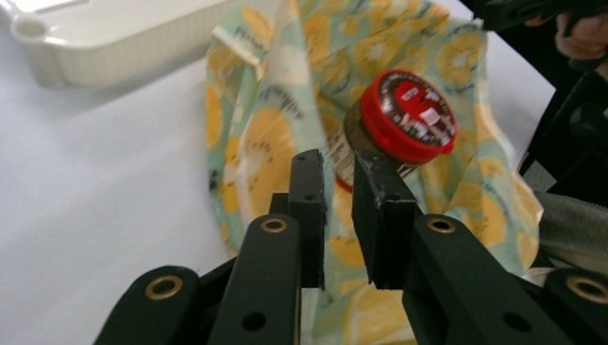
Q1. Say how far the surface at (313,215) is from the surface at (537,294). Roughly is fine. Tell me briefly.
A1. It's about 50 mm.

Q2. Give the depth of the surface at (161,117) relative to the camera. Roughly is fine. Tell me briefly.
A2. The surface at (161,117) sits about 214 mm away.

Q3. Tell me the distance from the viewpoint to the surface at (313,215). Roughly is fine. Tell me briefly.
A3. Looks like 81 mm.

